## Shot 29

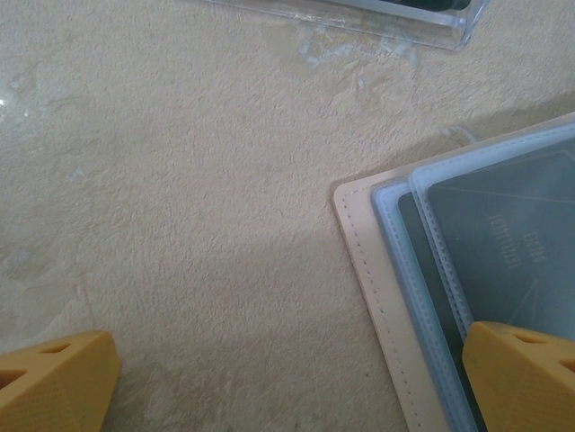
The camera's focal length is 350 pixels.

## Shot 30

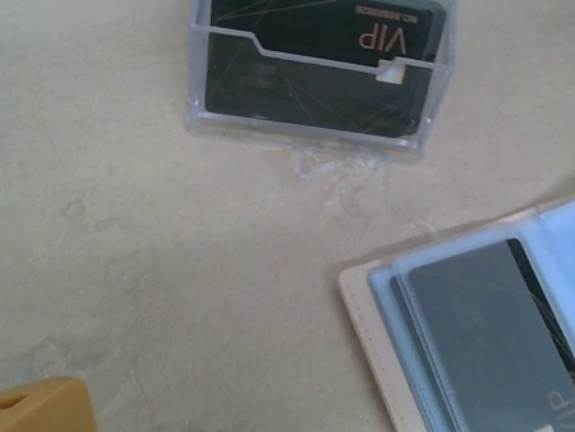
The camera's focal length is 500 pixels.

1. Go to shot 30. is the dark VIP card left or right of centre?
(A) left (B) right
B
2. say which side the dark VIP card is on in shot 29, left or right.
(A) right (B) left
A
